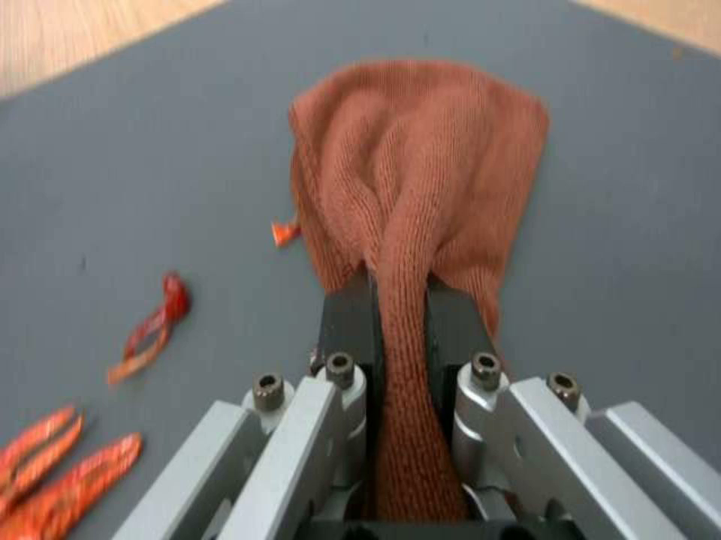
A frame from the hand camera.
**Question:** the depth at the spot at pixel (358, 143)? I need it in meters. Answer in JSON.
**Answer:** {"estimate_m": 0.16}

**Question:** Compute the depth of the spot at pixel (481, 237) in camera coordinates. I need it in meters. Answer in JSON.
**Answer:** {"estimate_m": 0.16}

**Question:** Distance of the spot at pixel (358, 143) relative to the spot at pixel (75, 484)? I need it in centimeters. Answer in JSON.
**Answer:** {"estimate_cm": 15}

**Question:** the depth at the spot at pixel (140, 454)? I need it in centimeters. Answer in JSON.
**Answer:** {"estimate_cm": 14}

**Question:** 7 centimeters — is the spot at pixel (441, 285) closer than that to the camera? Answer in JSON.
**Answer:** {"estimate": false}

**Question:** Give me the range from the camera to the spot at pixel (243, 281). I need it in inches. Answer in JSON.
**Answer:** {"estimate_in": 7}

